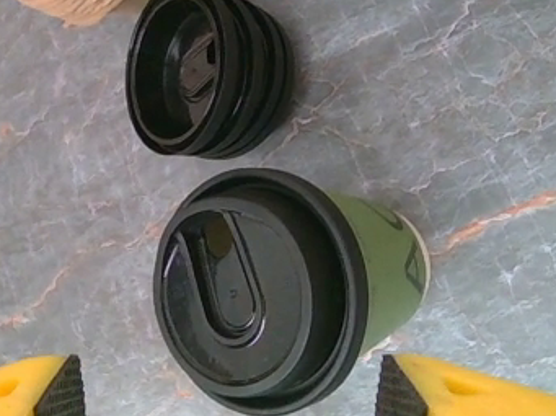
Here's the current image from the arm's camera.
The straight-line distance between the gripper tips and the black lid located at <261, 302> is 12 cm.
